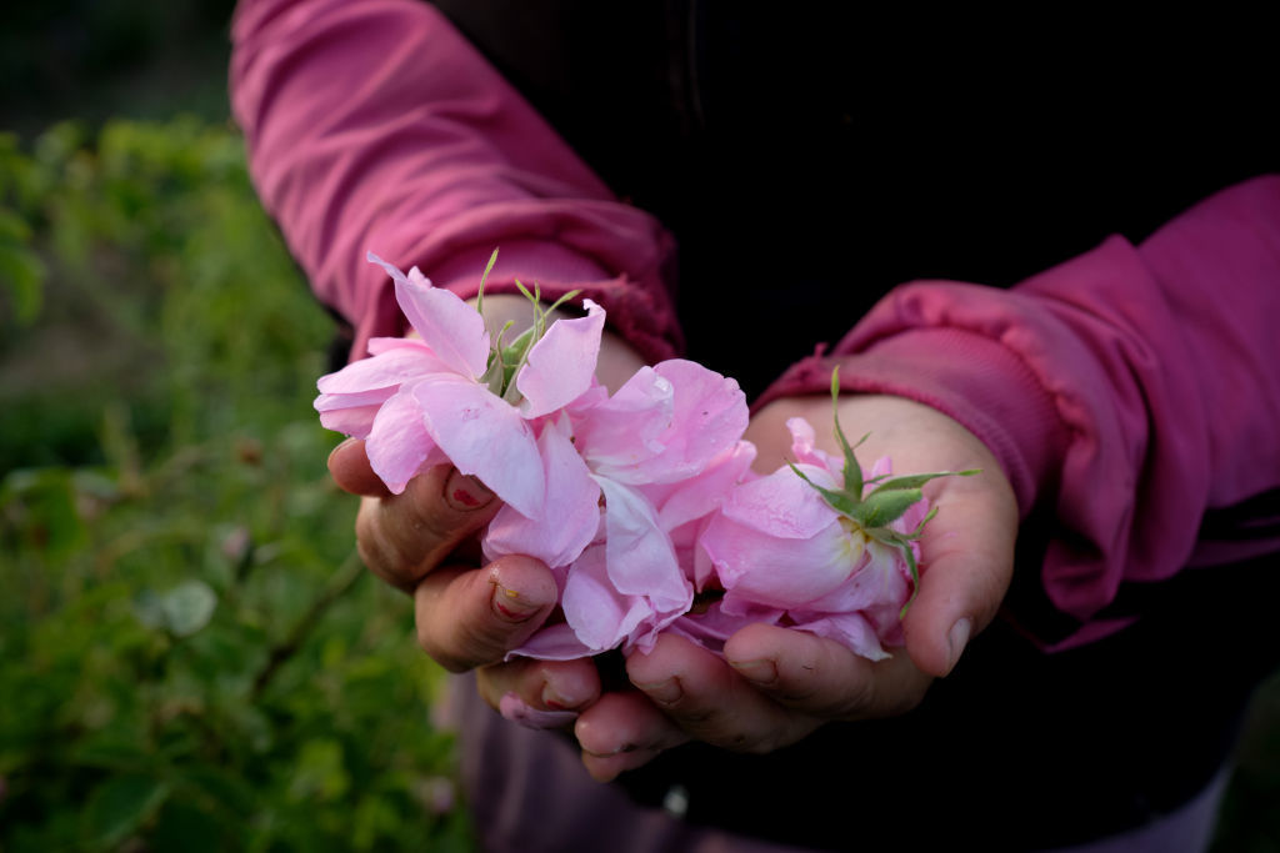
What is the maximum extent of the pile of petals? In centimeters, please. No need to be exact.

15 cm

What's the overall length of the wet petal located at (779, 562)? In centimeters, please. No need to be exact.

4 cm

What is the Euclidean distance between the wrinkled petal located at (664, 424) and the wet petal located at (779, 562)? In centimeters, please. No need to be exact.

5 cm

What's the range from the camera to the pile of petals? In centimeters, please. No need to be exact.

36 cm

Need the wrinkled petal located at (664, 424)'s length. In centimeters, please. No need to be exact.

4 cm

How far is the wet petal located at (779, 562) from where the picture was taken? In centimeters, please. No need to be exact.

36 cm

